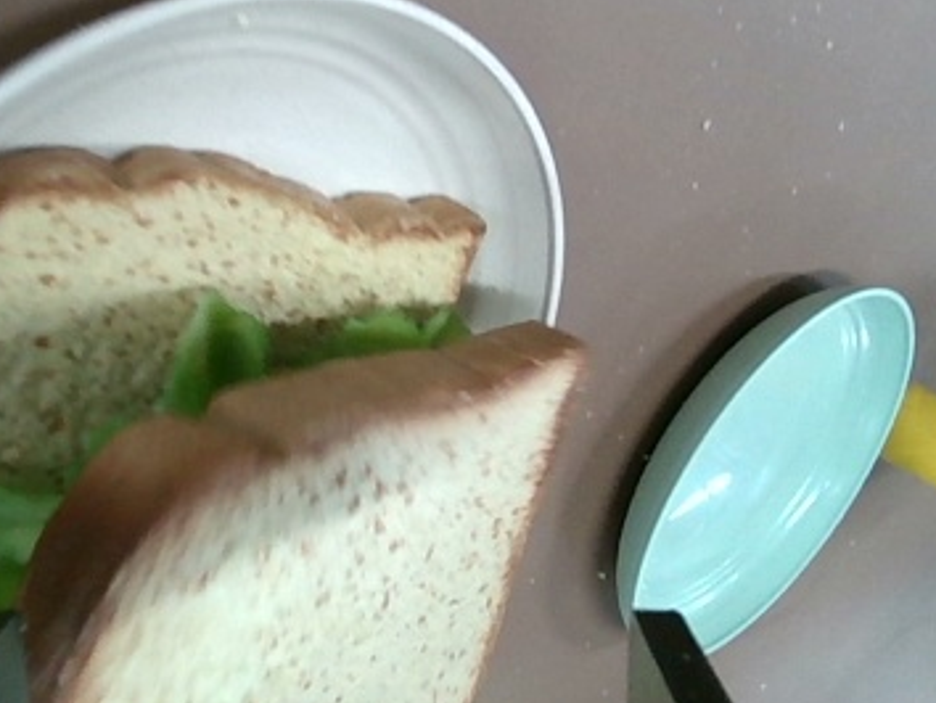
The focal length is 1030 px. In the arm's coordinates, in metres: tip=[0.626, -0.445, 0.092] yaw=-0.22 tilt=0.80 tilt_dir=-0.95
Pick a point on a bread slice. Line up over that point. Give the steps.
Bread slice: pixel (265, 590)
Going straight down, the gripper lands at: (257, 544)
Offset right in the image ≈ 0.001 m
Offset up in the image ≈ -0.012 m
Image right, in the arm's axes = (cos(yaw), sin(yaw)) = (cos(-0.22), sin(-0.22)) = (0.976, -0.218)
Image up, in the arm's axes = (-sin(yaw), cos(yaw)) = (0.218, 0.976)
Move = offset right * image right + offset up * image up = 0.001 * (0.976, -0.218) + (-0.012) * (0.218, 0.976) = (-0.002, -0.012) m
Target = tip + move = (0.626, -0.445) + (-0.002, -0.012) = (0.624, -0.457) m
Distance to move = sqrt((-0.002)^2 + (-0.012)^2) = 0.012 m
Lined up before the move (within 0.02 m)? 0.012 < 0.02, so yes
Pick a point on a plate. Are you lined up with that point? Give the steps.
Plate: pixel (765, 455)
Going straight down, the gripper lands at: (257, 544)
Offset right in the image ≈ 0.299 m
Offset up in the image ≈ -0.217 m, ignoring height (the point only appears above the landing spot because of the viewpoint)
Image right, in the arm's axes = (cos(yaw), sin(yaw)) = (cos(-0.22), sin(-0.22)) = (0.976, -0.218)
Image up, in the arm's axes = (-sin(yaw), cos(yaw)) = (0.218, 0.976)
Move = offset right * image right + offset up * image up = 0.299 * (0.976, -0.218) + (-0.217) * (0.218, 0.976) = (0.245, -0.277) m
Target = tip + move = (0.626, -0.445) + (0.245, -0.277) = (0.871, -0.722) m
Distance to move = sqrt(0.245^2 + (-0.277)^2) = 0.370 m
Lined up (within 0.02 m)? 0.370 >= 0.02, so no
